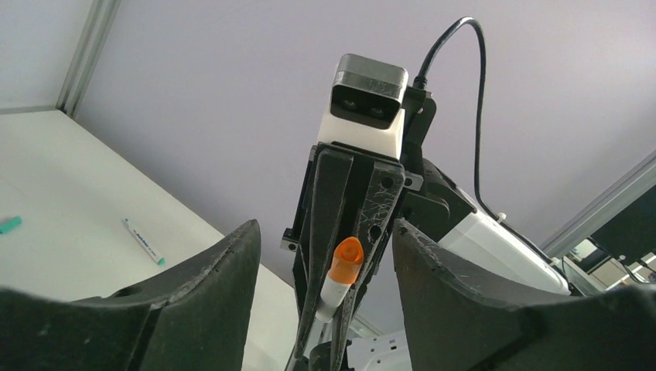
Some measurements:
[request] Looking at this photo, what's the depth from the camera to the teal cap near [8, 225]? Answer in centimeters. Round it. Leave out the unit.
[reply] 47
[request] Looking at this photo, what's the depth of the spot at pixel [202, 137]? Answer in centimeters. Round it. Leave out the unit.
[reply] 75
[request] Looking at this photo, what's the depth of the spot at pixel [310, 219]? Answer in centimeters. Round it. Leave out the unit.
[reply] 23
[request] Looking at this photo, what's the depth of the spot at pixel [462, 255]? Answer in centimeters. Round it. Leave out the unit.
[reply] 34
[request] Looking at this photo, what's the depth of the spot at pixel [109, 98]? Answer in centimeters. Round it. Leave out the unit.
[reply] 76
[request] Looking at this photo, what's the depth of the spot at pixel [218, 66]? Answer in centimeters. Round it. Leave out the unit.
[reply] 69
